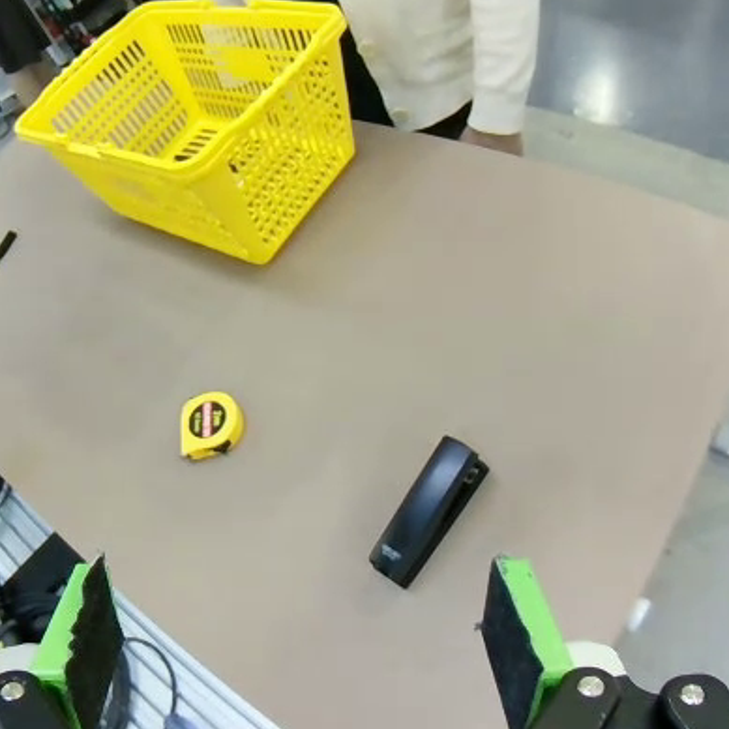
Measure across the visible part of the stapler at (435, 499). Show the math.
Actual size ≈ 11.4 cm
Opposite edges: (384, 576), (470, 448)
Apparent size = √((470 - 384)² + (576 - 448)²) = 154 px
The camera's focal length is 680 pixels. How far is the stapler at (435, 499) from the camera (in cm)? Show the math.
Distance = focal length · actual size / apparent size = 680 · 11.4 / 154 = 50.3 cm
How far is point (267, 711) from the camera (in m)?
0.488
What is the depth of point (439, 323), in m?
0.621
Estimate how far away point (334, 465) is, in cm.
58.4
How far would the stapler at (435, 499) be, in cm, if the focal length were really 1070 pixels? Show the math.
Distance = focal length · actual size / apparent size = 1070 · 11.4 / 154 = 79.2 cm
